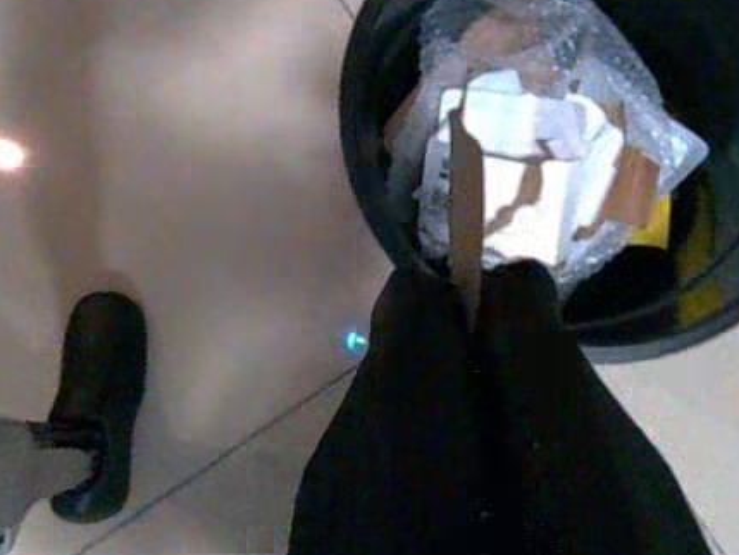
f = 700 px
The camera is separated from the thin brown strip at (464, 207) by 9.8 centimetres.
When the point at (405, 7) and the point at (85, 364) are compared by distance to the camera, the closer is the point at (405, 7).
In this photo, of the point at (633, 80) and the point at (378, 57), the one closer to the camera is the point at (378, 57).
